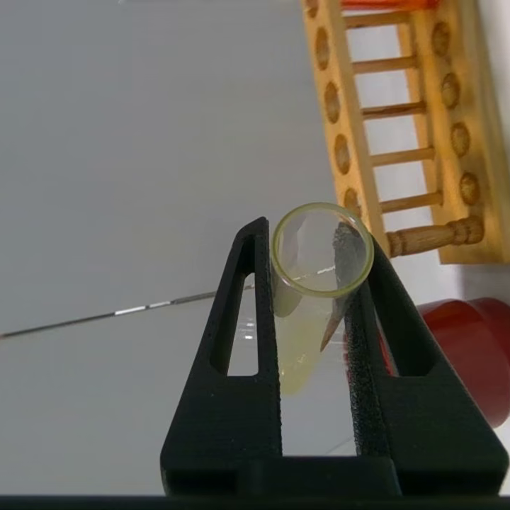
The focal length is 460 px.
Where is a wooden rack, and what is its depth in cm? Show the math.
Location: (443, 61)
Endpoints: (327, 146), (497, 114)
Size in pixels = sqrt((497 - 327)**2 + (146 - 114)**2) = 173 px
Real size ~ 9.4 cm
Depth = focal length * real size / size in pixels = 460 * 9.4 / 173 = 25.0 cm
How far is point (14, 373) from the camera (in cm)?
39.7
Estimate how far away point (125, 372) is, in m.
0.418
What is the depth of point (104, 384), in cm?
41.4
